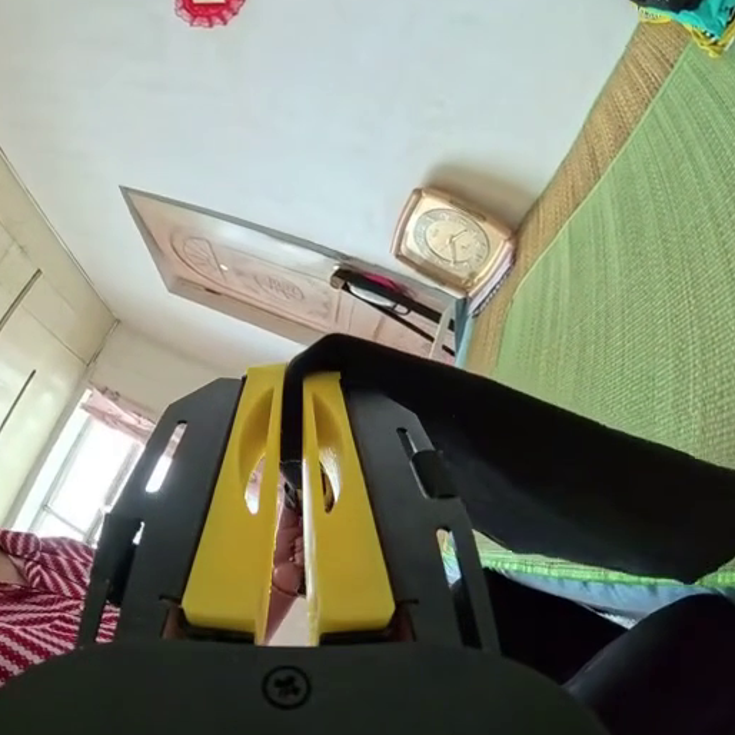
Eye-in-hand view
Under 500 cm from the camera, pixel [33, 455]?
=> yes
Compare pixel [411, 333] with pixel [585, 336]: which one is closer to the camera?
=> pixel [585, 336]
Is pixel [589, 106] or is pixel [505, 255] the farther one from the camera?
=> pixel [505, 255]
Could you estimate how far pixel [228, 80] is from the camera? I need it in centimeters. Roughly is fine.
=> approximately 108 cm
